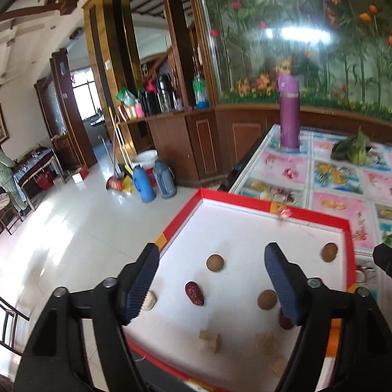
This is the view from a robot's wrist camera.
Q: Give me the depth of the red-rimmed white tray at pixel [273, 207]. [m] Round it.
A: About 0.27 m
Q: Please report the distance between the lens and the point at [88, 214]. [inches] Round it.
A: About 72 in
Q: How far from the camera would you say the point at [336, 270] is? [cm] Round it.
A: About 18 cm
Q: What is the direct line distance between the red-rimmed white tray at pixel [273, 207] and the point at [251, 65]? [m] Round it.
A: About 1.32 m
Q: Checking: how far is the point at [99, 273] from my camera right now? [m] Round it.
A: About 1.17 m
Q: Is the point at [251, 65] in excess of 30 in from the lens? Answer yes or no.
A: Yes
